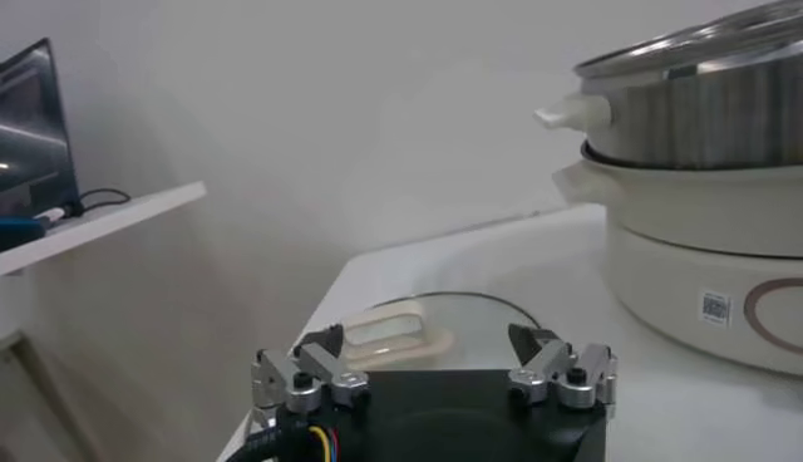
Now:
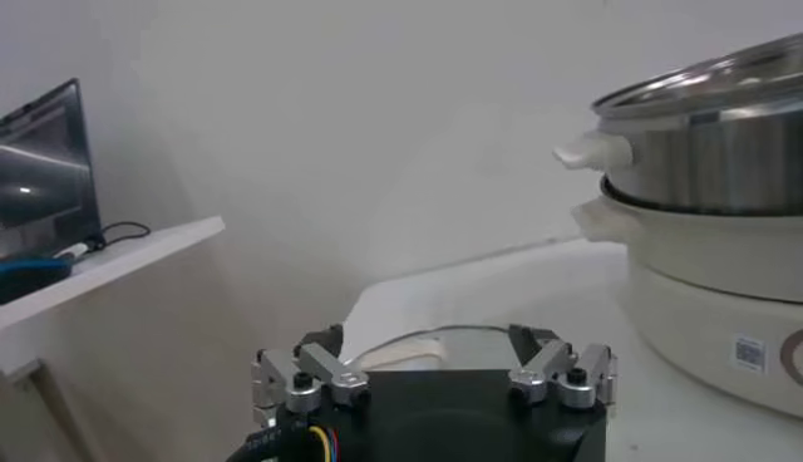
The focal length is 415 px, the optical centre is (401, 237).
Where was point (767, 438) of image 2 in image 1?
[728, 388]
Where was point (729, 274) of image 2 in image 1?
[701, 230]
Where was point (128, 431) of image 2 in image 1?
[113, 402]
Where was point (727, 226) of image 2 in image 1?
[700, 181]
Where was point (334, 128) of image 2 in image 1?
[319, 96]
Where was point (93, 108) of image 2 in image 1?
[68, 71]
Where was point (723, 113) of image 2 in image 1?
[700, 66]
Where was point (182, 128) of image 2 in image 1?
[163, 94]
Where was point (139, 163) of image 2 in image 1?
[119, 131]
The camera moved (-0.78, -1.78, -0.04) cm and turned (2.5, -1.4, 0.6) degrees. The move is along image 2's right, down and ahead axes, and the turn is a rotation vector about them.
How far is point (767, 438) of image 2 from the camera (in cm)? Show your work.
Match in image 1: (728, 388)
Lens distortion: small
With the camera's turn undone = (728, 388) rotated by (-2.5, 1.4, -0.6) degrees = (752, 409)
Disparity in y = 409 - 438 = -29 px
Pixels from centre = 409 - 237 = 172 px
Depth = (focal length * move down - pixels from centre * move ahead) / disparity = (415 * (-1.78) - 172 * (-0.04)) / (-29) = (-738.7 - (-6.88)) / (-29) = -731.82 / (-29) = 25.2 cm
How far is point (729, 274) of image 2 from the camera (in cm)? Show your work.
Match in image 1: (701, 230)
Lens distortion: small
With the camera's turn undone = (701, 230) rotated by (-2.5, 1.4, -0.6) degrees = (717, 245)
Disparity in y = 245 - 274 = -29 px
Pixels from centre = 245 - 237 = 8 px
Depth = (focal length * move down - pixels from centre * move ahead) / disparity = (415 * (-1.78) - 8 * (-0.04)) / (-29) = (-738.7 - (-0.32)) / (-29) = -738.38 / (-29) = 25.5 cm
